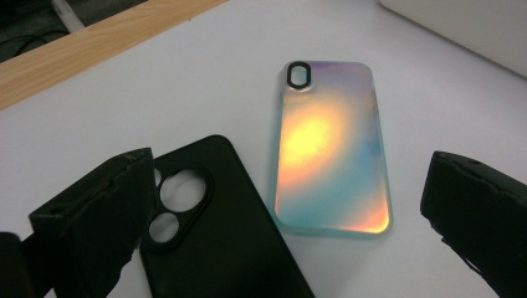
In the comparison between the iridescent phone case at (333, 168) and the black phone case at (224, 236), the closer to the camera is the black phone case.
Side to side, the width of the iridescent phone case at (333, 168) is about 2.9 inches.
